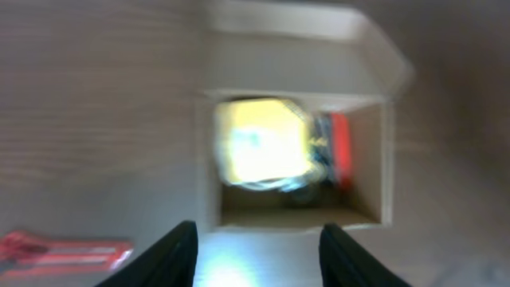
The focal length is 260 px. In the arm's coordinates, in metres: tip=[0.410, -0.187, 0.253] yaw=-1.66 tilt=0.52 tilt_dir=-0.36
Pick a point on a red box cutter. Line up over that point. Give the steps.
Red box cutter: pixel (34, 255)
Spot straight below the gripper: (226, 176)
Gap right in the picture ≈ -0.240 m
Gap up in the picture ≈ -0.100 m
Picture right, in the arm's axes = (cos(yaw), sin(yaw)) = (cos(-1.66), sin(-1.66)) = (-0.089, -0.996)
Picture up, in the arm's axes = (-sin(yaw), cos(yaw)) = (0.996, -0.089)
Move = gap right × picture right + gap up × picture up = -0.240 × (-0.089, -0.996) + (-0.100) × (0.996, -0.089) = (-0.078, 0.248) m
New position = tip + move = (0.410, -0.187) + (-0.078, 0.248) = (0.332, 0.061) m
Length of the move = √((-0.078)² + 0.248²) = 0.260 m
Lined up before moving (within 0.02 m)? 0.260 ≥ 0.02, so no
